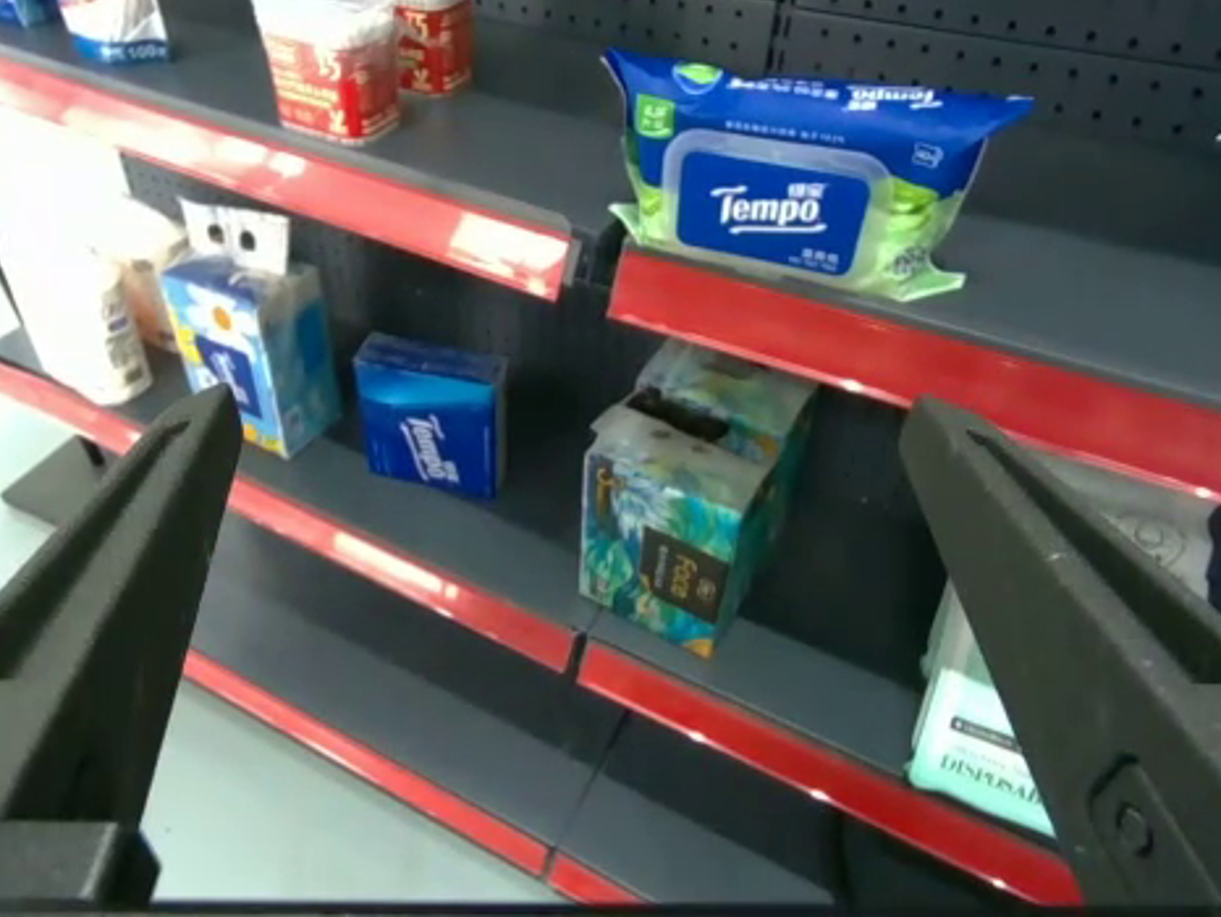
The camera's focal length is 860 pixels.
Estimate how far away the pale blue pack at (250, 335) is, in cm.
93.7
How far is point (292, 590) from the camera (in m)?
1.303
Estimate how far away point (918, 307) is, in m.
0.441
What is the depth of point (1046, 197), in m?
0.535
